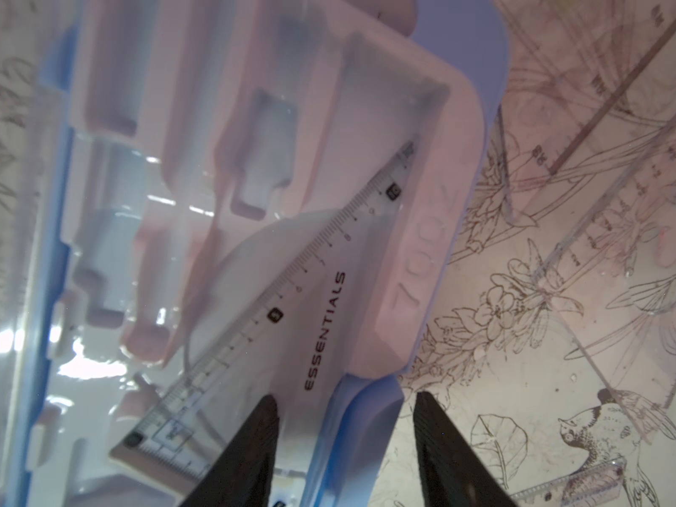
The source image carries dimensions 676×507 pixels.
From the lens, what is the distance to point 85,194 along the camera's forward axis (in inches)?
3.07

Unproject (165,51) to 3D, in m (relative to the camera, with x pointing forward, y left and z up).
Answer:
(0.070, 0.042, 0.046)

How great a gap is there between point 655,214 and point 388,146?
0.454 feet

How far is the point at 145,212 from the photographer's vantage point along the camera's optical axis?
8.1 centimetres

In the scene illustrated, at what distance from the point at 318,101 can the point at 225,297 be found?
6.4 centimetres

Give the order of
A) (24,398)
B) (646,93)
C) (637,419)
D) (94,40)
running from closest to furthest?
1. (94,40)
2. (24,398)
3. (646,93)
4. (637,419)

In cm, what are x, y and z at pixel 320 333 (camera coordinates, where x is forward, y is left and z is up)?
(10.2, 0.6, -2.6)

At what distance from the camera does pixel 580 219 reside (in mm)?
118

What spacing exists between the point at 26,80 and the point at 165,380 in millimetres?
87

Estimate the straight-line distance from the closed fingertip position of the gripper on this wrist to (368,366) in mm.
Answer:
15

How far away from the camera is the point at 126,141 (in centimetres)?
7.5

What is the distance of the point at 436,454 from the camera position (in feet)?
0.25

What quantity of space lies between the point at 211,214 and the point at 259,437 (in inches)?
2.29

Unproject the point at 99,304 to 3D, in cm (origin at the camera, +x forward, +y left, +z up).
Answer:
(8.7, 7.1, -1.4)

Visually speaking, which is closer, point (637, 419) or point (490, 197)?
point (490, 197)

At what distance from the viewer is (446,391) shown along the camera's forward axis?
0.12m

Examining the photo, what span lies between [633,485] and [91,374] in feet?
0.94

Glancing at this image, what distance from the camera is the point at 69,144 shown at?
7.4cm

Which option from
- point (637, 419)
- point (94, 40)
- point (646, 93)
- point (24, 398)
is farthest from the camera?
point (637, 419)

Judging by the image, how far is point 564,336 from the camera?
0.13 meters

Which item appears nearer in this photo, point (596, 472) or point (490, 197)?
point (490, 197)

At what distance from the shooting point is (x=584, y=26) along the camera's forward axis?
100mm

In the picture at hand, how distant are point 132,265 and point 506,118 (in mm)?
131

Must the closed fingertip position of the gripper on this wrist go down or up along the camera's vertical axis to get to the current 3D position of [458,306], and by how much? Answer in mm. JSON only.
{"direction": "up", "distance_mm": 29}

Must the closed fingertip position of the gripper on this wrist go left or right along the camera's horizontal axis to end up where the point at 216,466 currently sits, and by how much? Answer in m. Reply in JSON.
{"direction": "left", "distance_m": 0.031}

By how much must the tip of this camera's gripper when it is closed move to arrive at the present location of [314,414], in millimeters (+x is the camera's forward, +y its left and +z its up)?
(11, 12, -6)
